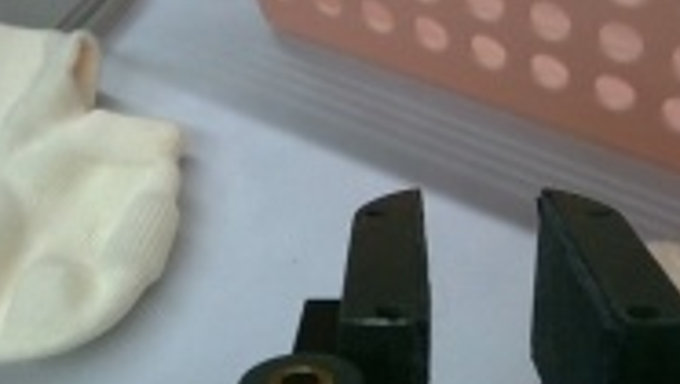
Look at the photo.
depth reading for point (319, 192) ... 0.193 m
point (418, 232) depth (from camera) ... 0.093 m
point (396, 272) depth ... 0.084 m
point (418, 232) to point (396, 272) straight line ... 0.010 m
point (290, 129) camera range ... 0.205 m
depth of point (27, 268) ... 0.186 m
camera-to-point (411, 27) distance ... 0.186 m
point (594, 45) depth (from camera) ... 0.155 m
